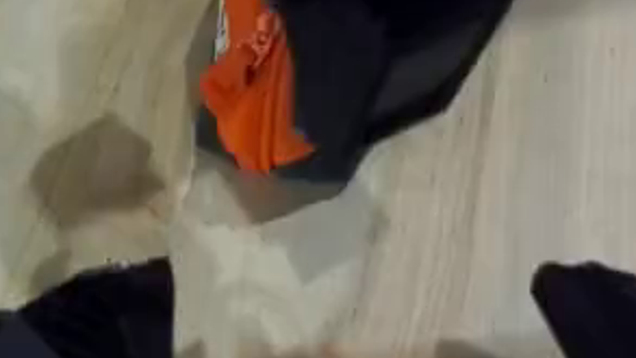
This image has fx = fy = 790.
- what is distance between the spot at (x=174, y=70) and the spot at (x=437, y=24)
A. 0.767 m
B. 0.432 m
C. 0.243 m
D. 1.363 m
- C
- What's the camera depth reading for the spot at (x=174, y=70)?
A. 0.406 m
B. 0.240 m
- A
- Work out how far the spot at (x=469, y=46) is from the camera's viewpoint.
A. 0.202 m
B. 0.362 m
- A
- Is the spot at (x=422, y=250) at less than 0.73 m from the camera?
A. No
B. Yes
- B
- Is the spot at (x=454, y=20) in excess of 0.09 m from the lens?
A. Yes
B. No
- A
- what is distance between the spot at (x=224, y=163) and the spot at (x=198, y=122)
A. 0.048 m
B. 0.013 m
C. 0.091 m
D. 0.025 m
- D
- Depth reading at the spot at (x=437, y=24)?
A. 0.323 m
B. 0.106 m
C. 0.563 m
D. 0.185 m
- D
